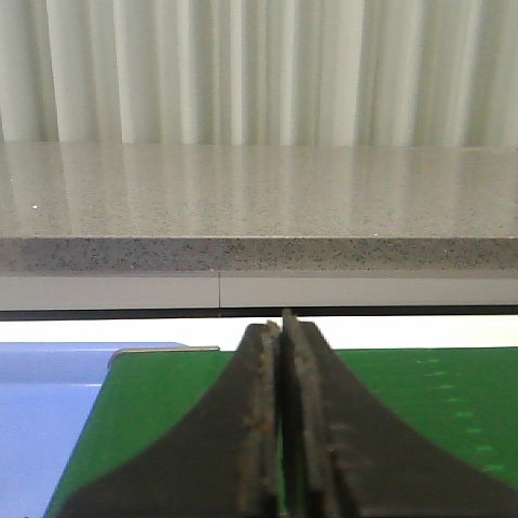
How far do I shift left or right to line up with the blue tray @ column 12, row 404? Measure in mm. left 212 millimeters
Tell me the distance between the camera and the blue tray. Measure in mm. 436 millimeters
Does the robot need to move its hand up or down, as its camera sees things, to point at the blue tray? down
